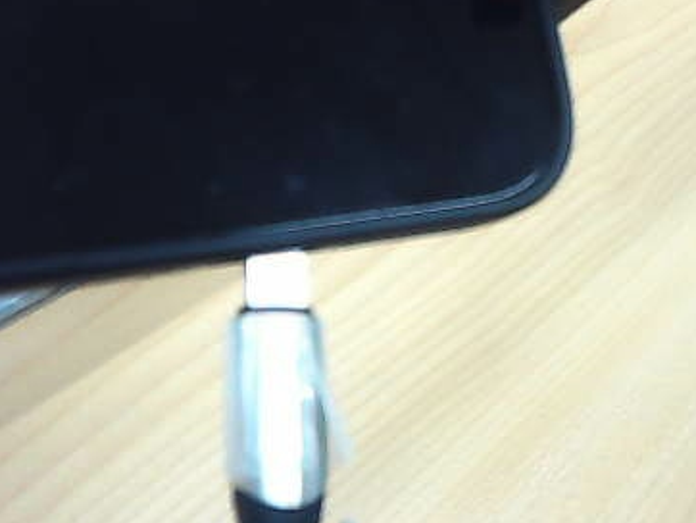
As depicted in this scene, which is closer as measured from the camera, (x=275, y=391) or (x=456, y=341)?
(x=275, y=391)

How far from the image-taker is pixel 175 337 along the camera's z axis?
21.7cm

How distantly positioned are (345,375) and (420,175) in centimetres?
14.7

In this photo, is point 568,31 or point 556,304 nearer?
point 556,304

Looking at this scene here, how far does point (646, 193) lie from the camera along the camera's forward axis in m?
0.330

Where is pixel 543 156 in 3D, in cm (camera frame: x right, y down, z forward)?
(2.2, -1.2, 9.9)

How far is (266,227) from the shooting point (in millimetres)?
88

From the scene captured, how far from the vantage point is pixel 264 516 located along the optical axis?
0.285ft

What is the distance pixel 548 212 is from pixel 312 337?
22.4 centimetres

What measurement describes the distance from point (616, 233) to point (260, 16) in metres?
0.246

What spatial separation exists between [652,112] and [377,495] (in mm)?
214

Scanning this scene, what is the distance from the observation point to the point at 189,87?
3.45 inches

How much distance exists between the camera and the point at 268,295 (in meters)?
0.090

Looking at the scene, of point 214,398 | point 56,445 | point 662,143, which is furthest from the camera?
point 662,143

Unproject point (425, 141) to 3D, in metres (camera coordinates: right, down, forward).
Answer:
(0.009, -0.013, 0.095)

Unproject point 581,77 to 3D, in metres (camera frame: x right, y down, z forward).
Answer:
(0.094, -0.074, 0.343)

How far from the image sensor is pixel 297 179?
0.295 feet

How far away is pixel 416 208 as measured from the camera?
3.69 inches

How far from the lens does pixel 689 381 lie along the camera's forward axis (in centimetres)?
29.6

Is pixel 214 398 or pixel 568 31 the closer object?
pixel 214 398

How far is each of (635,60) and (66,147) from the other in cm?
32.9

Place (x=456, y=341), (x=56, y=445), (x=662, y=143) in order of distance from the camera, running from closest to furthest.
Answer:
(x=56, y=445), (x=456, y=341), (x=662, y=143)

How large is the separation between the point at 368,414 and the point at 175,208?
156 millimetres
